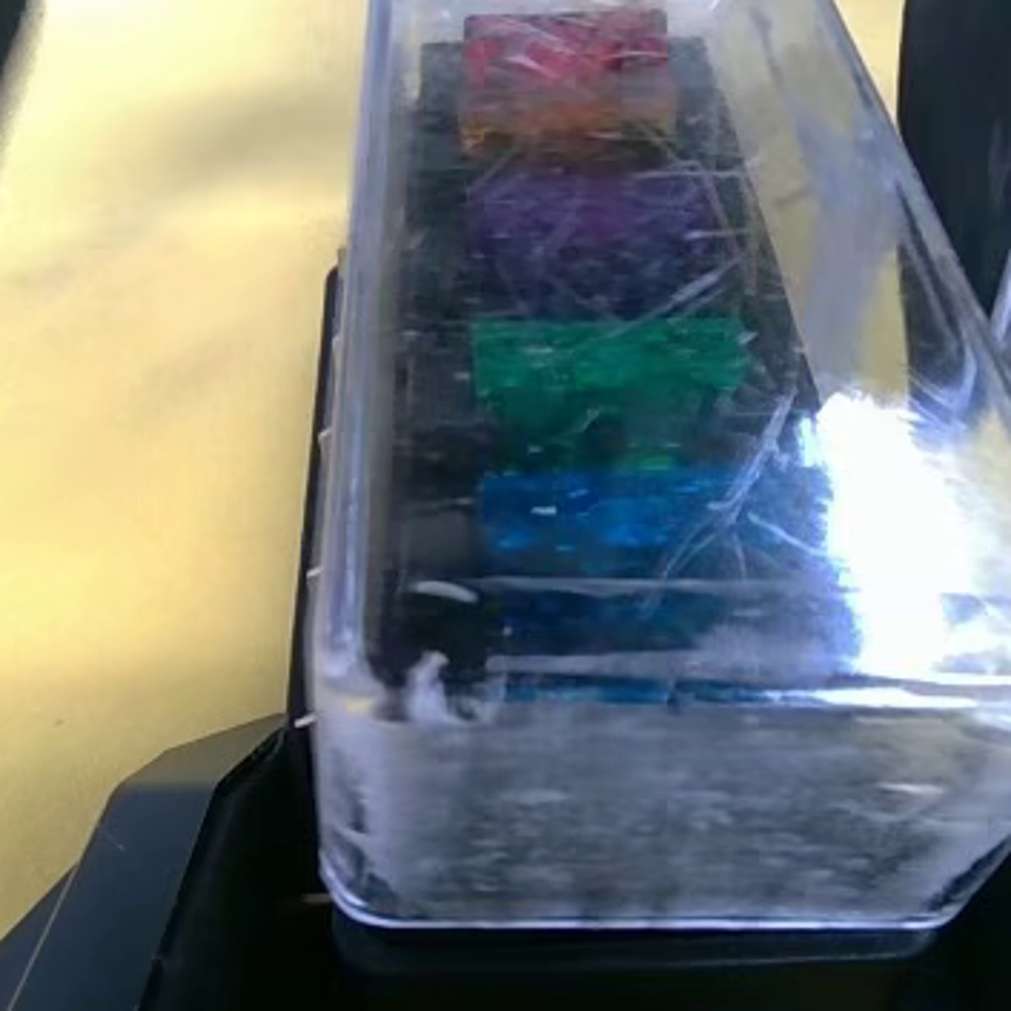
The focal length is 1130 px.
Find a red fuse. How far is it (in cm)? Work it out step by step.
Pixel: (577, 87)
Edges: (466, 88), (672, 80)
Size in the image = √((672 − 466)² + (88 − 80)²) = 206 px
True size ≈ 1.8 cm
Depth = focal length × true size / size in the image = 1130 × 1.8 / 206 = 9.9 cm
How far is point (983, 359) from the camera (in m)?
0.07
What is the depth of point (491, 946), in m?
0.07
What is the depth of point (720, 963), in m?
0.07
